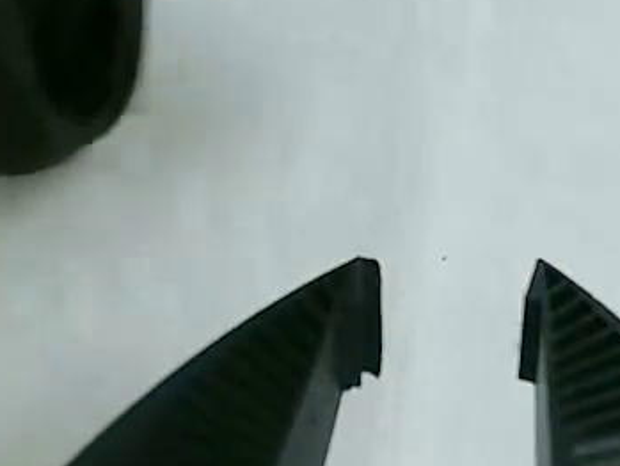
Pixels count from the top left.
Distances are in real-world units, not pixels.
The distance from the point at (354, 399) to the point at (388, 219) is 0.046 m.
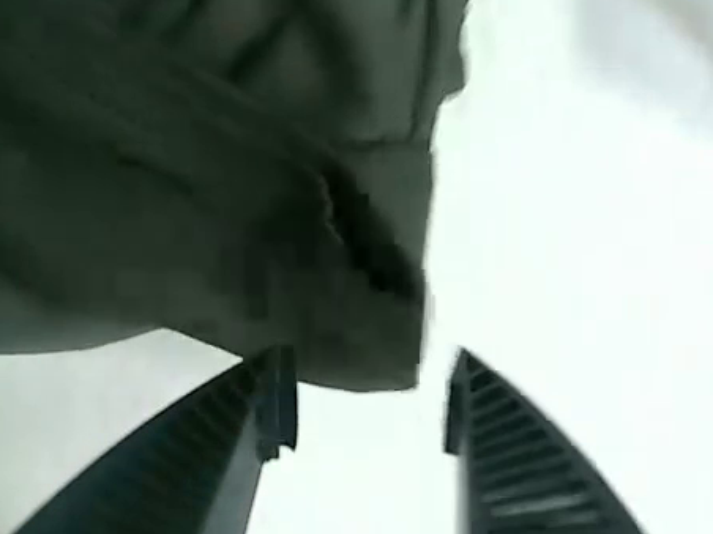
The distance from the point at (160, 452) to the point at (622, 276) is 0.147 m.
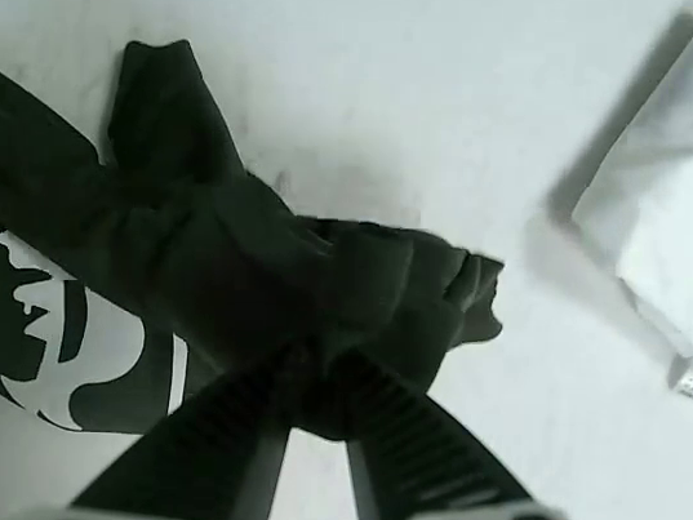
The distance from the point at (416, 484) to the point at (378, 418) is 0.019 m.
